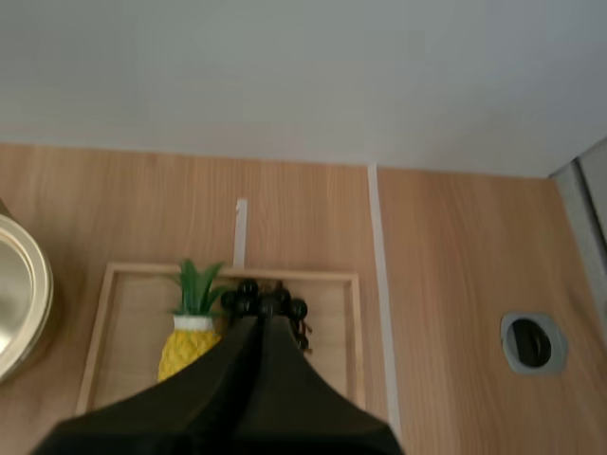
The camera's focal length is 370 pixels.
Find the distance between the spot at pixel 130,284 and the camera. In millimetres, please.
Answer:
383
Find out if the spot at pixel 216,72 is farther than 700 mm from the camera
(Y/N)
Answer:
N
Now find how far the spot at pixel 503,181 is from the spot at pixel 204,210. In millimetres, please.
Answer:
400
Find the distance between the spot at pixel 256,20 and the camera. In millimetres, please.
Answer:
282
